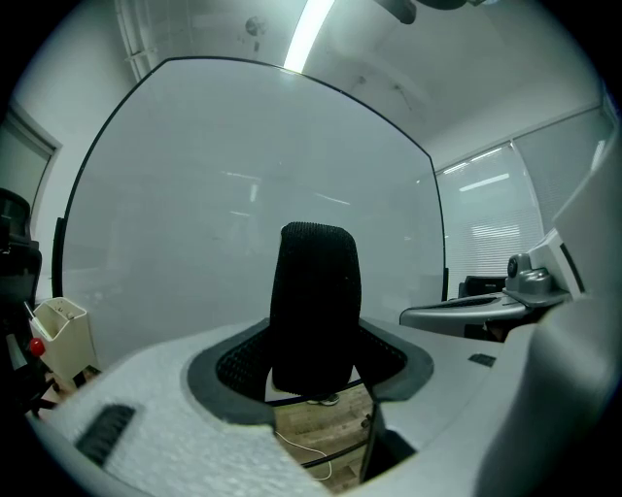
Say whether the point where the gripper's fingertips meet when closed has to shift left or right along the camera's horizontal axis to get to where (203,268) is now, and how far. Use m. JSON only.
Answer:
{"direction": "left", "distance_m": 0.170}

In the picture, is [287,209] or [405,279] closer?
[287,209]

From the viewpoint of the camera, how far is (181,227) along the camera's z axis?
178mm

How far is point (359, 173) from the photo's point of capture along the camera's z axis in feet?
1.073

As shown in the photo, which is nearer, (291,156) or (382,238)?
(291,156)

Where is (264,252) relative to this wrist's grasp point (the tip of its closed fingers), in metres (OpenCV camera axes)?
(-0.084, -0.045, 0.118)

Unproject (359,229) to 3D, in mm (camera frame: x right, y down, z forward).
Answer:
(102, -40, 310)

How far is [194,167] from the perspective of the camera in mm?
187

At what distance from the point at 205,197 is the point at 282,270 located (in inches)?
8.38

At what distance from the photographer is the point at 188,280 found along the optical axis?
178 mm

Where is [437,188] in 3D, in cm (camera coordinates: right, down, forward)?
(59.0, -27.8, 53.8)

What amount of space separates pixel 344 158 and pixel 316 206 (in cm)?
15.5

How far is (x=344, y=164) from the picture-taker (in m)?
0.310

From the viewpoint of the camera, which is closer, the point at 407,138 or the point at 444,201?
the point at 407,138

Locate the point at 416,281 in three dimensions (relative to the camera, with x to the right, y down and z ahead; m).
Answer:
(0.323, 0.107, 0.393)

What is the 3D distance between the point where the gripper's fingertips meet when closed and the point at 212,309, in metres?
0.182

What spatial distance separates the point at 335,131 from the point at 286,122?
130 mm

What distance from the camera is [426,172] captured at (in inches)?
19.84

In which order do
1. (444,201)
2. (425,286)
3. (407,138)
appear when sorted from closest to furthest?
1. (425,286)
2. (407,138)
3. (444,201)

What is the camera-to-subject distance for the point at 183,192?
0.180 m

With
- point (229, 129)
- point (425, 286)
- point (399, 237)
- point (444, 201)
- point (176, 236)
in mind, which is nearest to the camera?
point (176, 236)

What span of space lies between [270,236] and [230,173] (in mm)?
129

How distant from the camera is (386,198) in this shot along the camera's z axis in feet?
1.181

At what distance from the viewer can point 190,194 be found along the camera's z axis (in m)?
0.185

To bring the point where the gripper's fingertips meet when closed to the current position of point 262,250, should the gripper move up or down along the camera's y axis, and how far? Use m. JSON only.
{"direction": "up", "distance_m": 0.048}

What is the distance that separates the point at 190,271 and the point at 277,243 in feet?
0.471

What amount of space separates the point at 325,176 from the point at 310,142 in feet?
0.286
